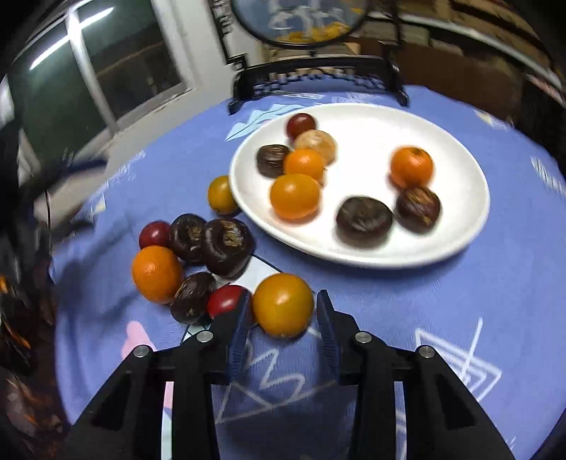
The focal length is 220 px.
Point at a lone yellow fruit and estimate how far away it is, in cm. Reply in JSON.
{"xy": [221, 195], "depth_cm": 18.8}
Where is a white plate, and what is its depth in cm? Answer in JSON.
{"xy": [471, 226], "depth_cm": 11.1}
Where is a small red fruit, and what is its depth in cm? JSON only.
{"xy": [226, 301], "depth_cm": 12.5}
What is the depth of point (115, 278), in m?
0.19
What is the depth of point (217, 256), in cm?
15.0
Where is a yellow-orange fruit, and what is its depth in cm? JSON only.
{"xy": [283, 304], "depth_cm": 11.1}
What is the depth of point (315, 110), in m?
0.26
